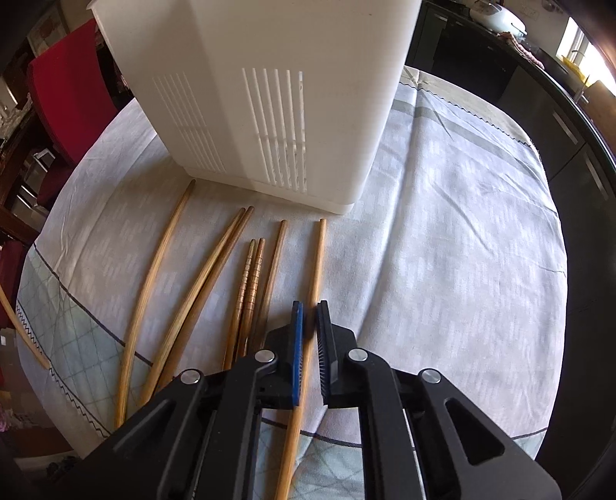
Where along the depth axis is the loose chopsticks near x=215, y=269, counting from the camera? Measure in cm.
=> 13.5 cm
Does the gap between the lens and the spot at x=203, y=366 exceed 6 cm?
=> yes
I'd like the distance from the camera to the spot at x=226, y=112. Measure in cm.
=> 8.8 cm
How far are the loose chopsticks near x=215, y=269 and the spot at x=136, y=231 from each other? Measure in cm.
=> 8.3 cm
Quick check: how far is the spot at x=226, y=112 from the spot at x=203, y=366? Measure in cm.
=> 13.4 cm
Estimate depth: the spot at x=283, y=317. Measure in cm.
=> 12.8 cm
